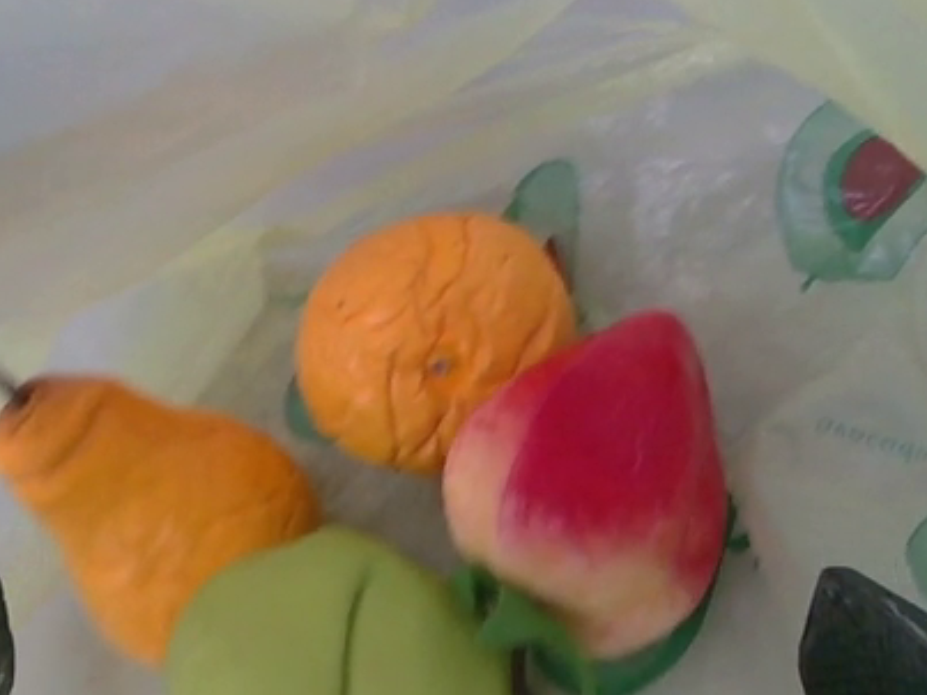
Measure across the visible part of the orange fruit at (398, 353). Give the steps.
Actual size ~ 7.4 cm
Endpoints: (321, 430), (523, 231)
Size in pixels = sqrt((523 - 321)**2 + (430 - 231)**2) = 284 px
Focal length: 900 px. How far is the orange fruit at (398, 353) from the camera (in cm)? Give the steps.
Distance = focal length * actual size / size in pixels = 900 * 7.4 / 284 = 23.5 cm
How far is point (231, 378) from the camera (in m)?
0.31
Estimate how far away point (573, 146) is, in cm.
29.0
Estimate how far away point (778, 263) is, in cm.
23.3
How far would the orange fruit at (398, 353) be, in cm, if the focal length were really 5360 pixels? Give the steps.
Distance = focal length * actual size / size in pixels = 5360 * 7.4 / 284 = 139.7 cm
